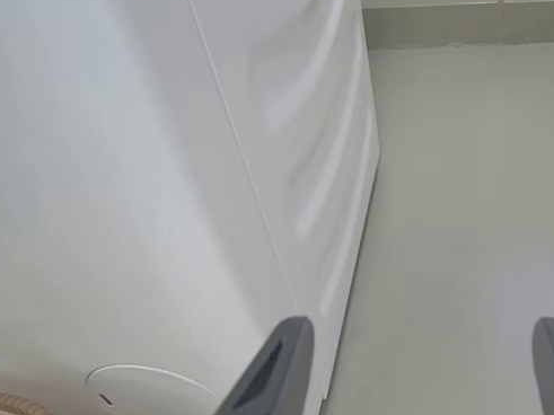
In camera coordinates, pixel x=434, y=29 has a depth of 84.3 cm.
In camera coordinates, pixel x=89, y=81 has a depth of 23.9 cm.
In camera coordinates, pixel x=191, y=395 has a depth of 40.7 cm.
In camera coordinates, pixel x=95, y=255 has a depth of 31.6 cm.
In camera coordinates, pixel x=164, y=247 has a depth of 29.8 cm.
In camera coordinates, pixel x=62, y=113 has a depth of 25.3 cm.
